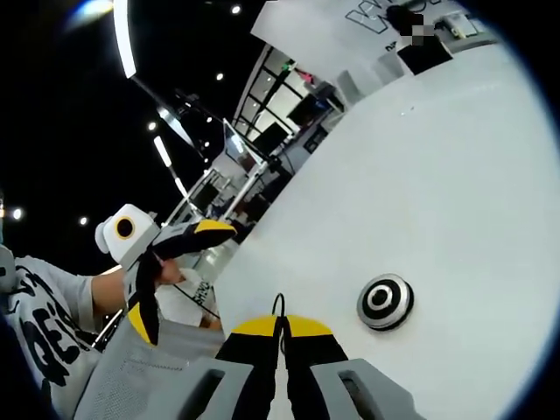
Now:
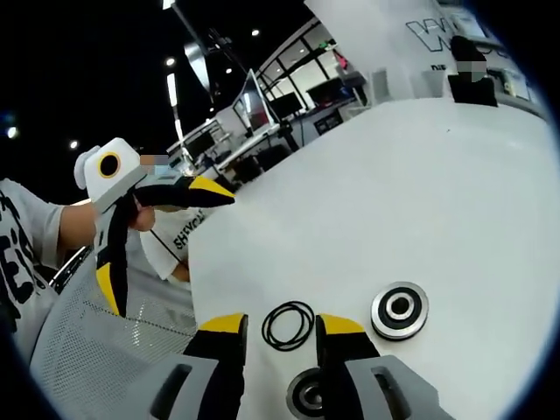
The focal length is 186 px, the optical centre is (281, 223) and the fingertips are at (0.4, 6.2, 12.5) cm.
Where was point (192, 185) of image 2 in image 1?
[197, 229]
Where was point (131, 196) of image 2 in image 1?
[151, 253]
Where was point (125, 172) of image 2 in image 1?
[141, 232]
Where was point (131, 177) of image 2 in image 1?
[147, 235]
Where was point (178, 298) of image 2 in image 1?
[211, 338]
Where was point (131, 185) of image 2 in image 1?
[149, 242]
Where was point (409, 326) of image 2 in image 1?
[391, 314]
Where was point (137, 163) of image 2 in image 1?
[150, 222]
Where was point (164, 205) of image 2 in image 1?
[182, 255]
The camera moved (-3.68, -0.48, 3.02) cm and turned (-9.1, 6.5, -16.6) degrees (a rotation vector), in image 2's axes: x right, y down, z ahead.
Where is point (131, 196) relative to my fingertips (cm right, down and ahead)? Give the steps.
Same point in image 1: (151, 253)
Lens distortion: too large to triangulate
Depth ≈ 16.5 cm
Right of the camera ≈ -17.7 cm
Down from the camera ≈ -3.2 cm
From the fingertips = (right, down, depth) − fingertips = (-17.7, -3.2, 16.5) − (0.4, 6.2, 12.5) = (-18.1, -9.4, 4.0) cm
Between the fingers? no
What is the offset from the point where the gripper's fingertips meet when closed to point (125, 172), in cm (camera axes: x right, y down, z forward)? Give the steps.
Same point in image 1: (141, 232)
Lens distortion: too large to triangulate
Depth ≈ 14.2 cm
Right of the camera ≈ -16.8 cm
Down from the camera ≈ -5.5 cm
From the fingertips = (right, down, depth) − fingertips = (-16.8, -5.5, 14.2) − (0.4, 6.2, 12.5) = (-17.2, -11.7, 1.7) cm
Between the fingers? no
